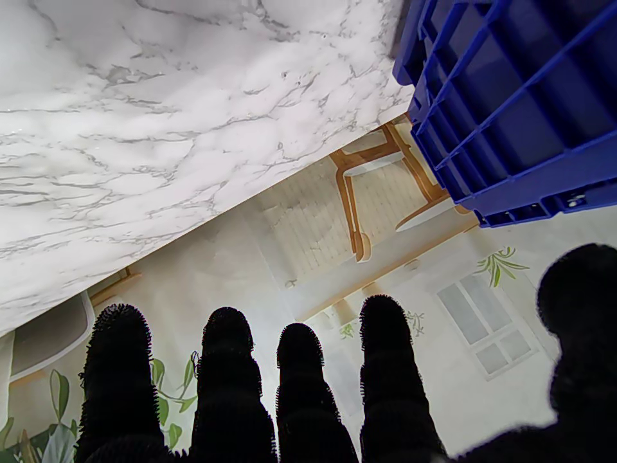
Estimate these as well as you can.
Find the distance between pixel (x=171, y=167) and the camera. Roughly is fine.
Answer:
27cm
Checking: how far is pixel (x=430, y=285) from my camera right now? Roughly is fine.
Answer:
59cm
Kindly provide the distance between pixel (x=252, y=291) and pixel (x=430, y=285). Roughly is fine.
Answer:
30cm
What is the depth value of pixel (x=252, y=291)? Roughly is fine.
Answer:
52cm
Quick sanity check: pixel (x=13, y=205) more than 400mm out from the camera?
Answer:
no
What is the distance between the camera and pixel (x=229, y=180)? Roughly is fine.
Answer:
36cm
